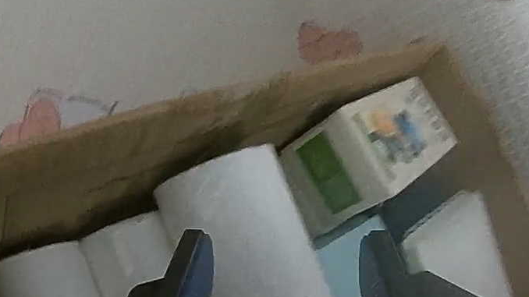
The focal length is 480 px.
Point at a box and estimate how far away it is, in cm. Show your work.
Position in the image: (383, 139)
Opposite edges: (338, 109), (390, 197)
Apparent size = sqrt((390 - 338)**2 + (197 - 109)**2) = 102 px
Real size ~ 4.6 cm
Depth = focal length * real size / apparent size = 480 * 4.6 / 102 = 21.6 cm
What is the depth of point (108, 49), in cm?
33.7
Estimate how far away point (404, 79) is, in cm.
26.1
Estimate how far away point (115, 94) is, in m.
0.330
